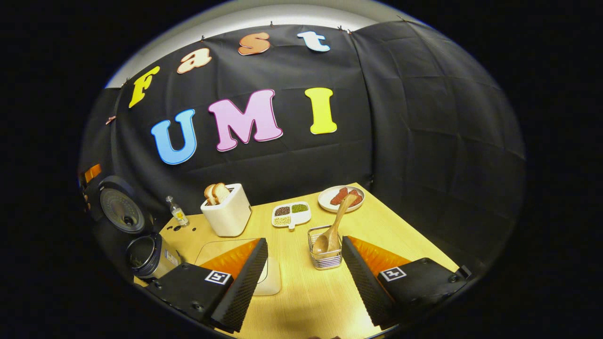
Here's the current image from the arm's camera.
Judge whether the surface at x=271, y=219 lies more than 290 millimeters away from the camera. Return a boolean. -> true
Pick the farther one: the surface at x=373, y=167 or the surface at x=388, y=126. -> the surface at x=373, y=167
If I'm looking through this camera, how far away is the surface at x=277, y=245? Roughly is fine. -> ~446 millimeters
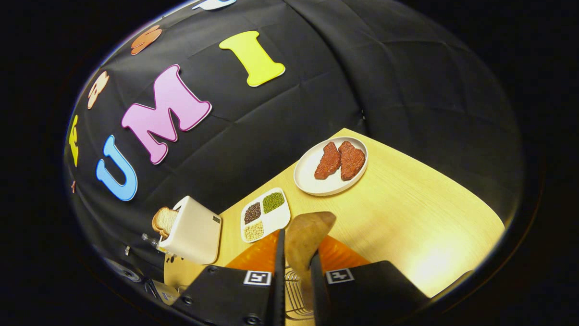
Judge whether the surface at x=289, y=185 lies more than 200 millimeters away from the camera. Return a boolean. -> true
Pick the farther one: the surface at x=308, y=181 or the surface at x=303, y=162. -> the surface at x=303, y=162
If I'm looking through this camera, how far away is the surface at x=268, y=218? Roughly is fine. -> ~368 millimeters
